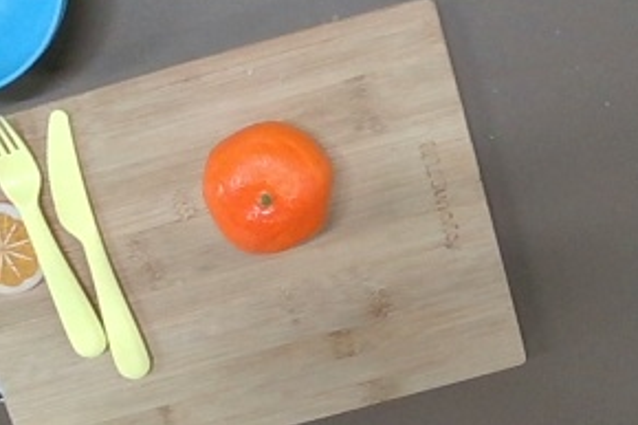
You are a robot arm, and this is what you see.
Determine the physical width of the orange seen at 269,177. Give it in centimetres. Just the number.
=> 7.3
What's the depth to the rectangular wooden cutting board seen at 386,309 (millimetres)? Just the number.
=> 537
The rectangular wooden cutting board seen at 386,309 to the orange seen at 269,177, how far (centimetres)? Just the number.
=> 12.7
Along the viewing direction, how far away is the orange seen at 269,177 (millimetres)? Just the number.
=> 471
